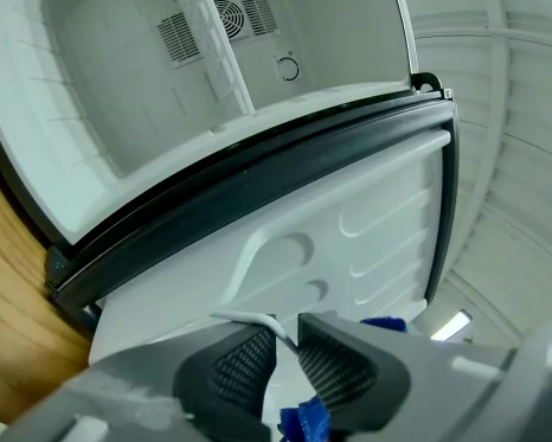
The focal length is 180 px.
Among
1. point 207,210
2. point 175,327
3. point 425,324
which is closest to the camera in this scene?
point 175,327

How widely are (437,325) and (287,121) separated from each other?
139.42 inches

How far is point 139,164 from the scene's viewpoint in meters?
0.276

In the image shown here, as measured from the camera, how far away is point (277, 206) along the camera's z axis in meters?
0.119

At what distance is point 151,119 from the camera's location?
9.99 inches

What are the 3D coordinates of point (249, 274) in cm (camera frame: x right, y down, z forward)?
(-2.2, 4.4, 14.3)

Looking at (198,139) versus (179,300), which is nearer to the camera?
(179,300)

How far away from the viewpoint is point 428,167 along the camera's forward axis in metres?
0.160

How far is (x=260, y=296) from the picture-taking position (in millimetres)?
156

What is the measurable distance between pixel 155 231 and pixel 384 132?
18.0cm

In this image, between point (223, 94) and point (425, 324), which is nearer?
point (223, 94)

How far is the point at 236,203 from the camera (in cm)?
11.2

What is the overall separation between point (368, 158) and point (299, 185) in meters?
0.064

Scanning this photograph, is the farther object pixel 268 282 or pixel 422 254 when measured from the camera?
pixel 422 254

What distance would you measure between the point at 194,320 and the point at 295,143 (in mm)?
118

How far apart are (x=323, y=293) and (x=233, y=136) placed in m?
0.176

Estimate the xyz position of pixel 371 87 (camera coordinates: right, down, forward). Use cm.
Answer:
(10.1, -14.6, 15.2)

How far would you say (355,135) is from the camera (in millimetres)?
117

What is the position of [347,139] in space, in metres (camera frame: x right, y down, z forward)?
(0.051, -0.059, 0.116)

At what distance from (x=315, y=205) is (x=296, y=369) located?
284 mm

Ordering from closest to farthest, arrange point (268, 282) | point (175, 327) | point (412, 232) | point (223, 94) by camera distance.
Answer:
point (175, 327) < point (268, 282) < point (412, 232) < point (223, 94)

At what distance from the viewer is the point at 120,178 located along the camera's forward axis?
22.3 centimetres

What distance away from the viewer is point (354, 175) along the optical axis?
120 mm
